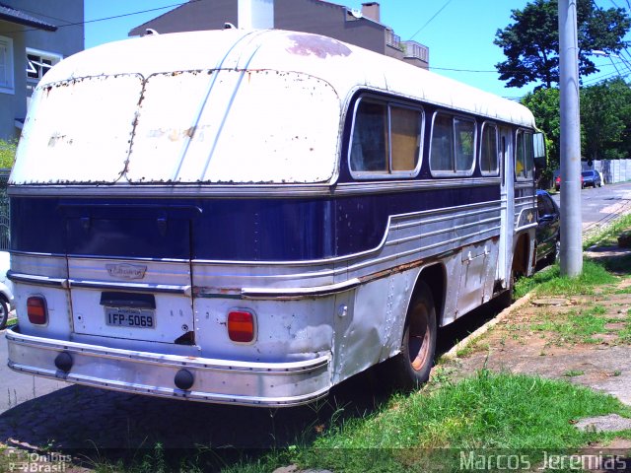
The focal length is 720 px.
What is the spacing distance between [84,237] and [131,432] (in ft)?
5.61

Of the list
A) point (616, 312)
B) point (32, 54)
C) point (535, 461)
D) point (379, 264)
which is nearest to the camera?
point (535, 461)

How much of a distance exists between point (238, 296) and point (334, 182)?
998 mm

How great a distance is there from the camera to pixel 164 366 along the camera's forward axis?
4793 millimetres

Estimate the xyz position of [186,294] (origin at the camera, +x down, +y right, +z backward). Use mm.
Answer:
(388, -865, -4820)

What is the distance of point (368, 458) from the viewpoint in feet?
15.4

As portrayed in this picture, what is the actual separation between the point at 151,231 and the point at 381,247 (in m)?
1.75

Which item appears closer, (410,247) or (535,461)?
(535,461)

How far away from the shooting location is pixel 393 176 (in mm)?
5832

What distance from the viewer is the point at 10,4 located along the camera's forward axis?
22.2m

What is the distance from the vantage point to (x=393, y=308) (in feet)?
19.2

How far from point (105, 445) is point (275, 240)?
229cm

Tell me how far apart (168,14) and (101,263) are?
40.9 m

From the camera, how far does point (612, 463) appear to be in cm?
447

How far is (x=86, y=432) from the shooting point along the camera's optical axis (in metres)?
5.89

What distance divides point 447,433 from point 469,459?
386 mm

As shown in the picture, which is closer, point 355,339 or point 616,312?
point 355,339

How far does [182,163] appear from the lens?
194 inches

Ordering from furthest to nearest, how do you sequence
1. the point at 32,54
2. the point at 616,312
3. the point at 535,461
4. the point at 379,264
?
1. the point at 32,54
2. the point at 616,312
3. the point at 379,264
4. the point at 535,461

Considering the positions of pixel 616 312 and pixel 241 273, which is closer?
pixel 241 273

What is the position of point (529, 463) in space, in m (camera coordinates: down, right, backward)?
(1.45, 1.37, -4.59)

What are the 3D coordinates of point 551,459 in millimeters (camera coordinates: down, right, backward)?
(1425, 1507, -4578)

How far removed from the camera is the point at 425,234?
255 inches
